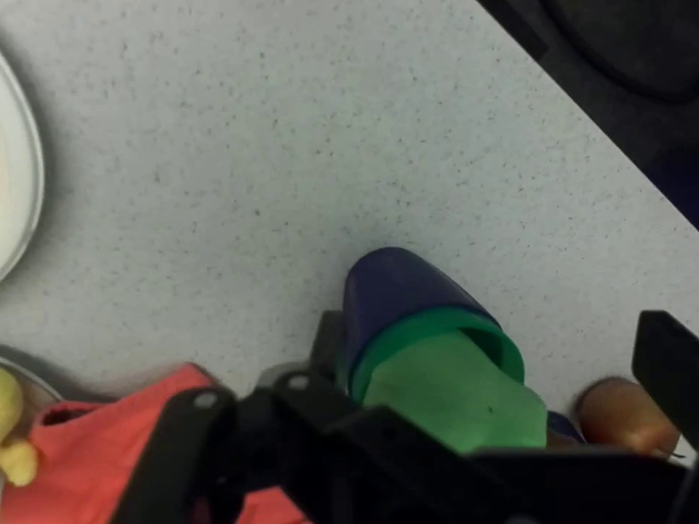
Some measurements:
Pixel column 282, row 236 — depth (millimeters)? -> 286 mm.
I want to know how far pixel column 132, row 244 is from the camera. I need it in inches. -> 10.7 in.
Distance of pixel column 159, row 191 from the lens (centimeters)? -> 26.1 cm.
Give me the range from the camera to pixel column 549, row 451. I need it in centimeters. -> 9.5 cm.
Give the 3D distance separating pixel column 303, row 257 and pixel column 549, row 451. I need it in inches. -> 8.3 in.
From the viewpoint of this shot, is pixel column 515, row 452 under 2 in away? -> No.
